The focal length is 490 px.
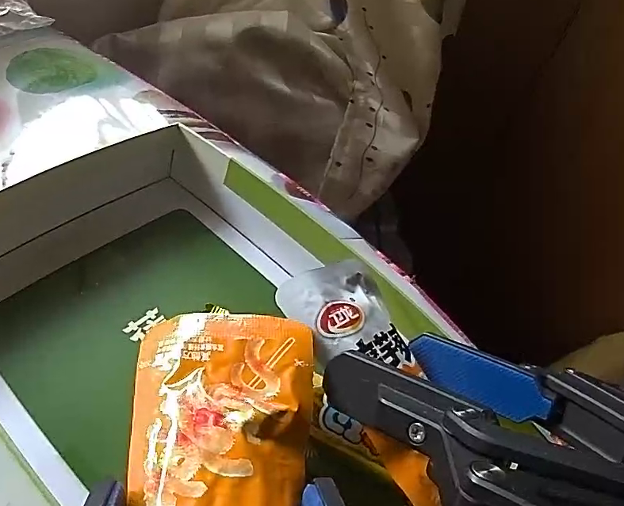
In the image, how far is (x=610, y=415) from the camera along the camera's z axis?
0.139 metres

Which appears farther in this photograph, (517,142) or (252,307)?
(517,142)

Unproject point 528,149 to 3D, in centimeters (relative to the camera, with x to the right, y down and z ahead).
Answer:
(37.6, -19.4, 77.7)

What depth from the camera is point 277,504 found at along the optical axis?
0.107 metres

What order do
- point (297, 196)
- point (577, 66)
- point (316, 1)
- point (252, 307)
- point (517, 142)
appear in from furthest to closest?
point (517, 142) → point (577, 66) → point (316, 1) → point (297, 196) → point (252, 307)

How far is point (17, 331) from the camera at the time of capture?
16.2cm

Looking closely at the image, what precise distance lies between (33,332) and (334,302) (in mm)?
115

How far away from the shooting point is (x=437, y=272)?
92.7 cm

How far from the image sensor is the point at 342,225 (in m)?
0.277

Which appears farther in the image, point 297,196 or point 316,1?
point 316,1

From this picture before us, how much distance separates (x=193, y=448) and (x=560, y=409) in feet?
0.423

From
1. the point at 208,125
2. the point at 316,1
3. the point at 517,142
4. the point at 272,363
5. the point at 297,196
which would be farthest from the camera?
the point at 517,142

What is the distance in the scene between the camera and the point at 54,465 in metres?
0.133

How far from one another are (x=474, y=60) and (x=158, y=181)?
63.0 centimetres

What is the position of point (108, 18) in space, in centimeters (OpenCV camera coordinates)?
(-24.4, -32.8, 56.0)

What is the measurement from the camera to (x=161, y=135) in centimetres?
22.9

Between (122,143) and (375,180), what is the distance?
417mm

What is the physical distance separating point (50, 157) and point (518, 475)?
10.50 inches

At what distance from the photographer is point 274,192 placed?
8.51 inches

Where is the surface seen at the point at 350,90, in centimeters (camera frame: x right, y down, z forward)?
(5.4, -20.4, 59.0)

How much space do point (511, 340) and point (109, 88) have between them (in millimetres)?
853

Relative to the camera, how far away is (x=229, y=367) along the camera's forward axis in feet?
0.421

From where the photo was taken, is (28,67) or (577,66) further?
(577,66)
